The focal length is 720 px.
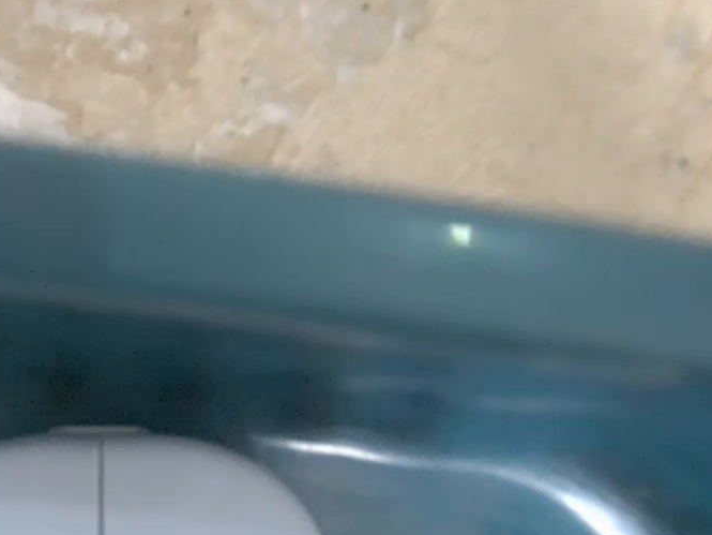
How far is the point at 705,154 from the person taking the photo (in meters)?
0.114

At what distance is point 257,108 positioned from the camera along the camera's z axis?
92 millimetres

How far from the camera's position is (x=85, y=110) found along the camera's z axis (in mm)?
85

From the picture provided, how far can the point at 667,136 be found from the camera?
0.112m

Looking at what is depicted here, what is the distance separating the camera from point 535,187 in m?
0.105

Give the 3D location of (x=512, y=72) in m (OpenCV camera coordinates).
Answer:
(0.017, -0.022, 0.104)

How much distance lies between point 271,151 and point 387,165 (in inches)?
0.58

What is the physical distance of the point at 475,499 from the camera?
0.101 metres

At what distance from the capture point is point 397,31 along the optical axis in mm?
99

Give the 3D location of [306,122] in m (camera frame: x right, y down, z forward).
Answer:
(-0.007, -0.016, 0.095)

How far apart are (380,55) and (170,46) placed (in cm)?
2.6

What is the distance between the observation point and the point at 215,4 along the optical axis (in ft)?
0.298

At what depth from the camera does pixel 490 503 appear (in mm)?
102

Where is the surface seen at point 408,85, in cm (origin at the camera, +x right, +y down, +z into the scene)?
(0.5, -2.0, 9.9)
